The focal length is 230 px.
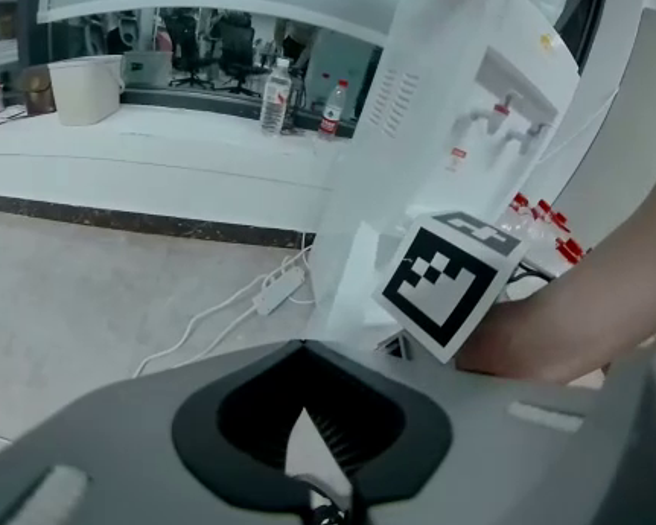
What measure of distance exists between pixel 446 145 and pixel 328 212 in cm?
39.6

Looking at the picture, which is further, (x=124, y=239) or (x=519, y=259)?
(x=124, y=239)

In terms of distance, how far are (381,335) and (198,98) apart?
3.456 feet

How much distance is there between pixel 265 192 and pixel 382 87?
1.450 ft

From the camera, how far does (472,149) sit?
340 millimetres

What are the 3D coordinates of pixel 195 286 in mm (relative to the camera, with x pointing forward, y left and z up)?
(633, 398, -82)

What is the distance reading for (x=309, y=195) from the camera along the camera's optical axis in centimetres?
70.8

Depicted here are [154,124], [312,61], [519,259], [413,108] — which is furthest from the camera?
[312,61]

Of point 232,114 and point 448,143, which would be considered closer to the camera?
point 448,143

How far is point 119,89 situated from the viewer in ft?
1.50

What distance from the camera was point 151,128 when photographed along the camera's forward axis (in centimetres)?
47.7

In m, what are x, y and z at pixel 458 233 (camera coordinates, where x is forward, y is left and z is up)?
(0.114, -0.070, 0.014)

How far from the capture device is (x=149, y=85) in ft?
2.04

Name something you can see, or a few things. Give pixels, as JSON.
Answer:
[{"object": "water dispenser", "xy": [480, 95]}]

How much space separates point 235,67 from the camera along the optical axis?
68.3 centimetres

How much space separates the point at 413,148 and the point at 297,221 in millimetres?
513

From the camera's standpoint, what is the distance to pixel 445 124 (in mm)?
280

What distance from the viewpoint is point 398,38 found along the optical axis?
322 millimetres
